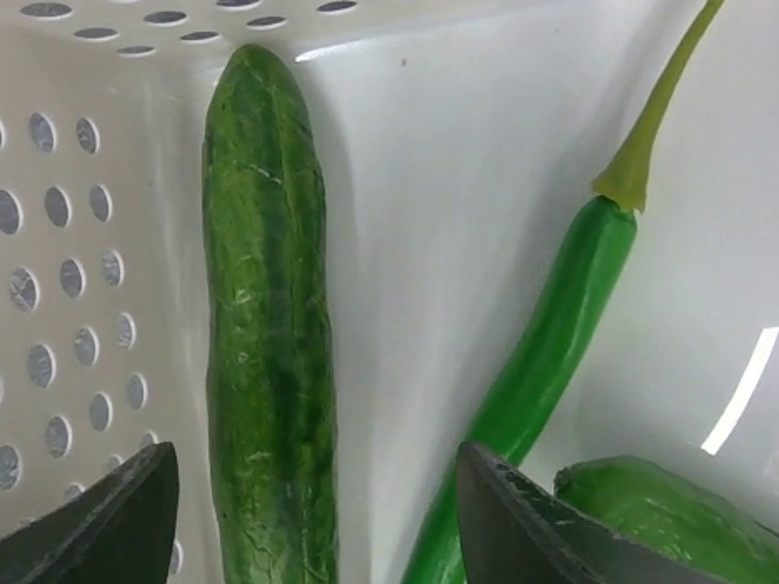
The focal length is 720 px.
Question for the scene: gripper goes 2 cm ahead in its facing direction — is the dark-green cucumber located at [262, 196] still beyond it?
yep
Is the dark-green cucumber located at [262, 196] leftward or rightward of the gripper? Reply in plain English.
Left for the dark-green cucumber located at [262, 196].
After a 10 cm push forward along its pointing axis, is the end effector still shy of the white basket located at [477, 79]?
nope
For alignment with the white basket, what lateral step should the arm take? Reply in plain English.
It's 3.5 cm right.
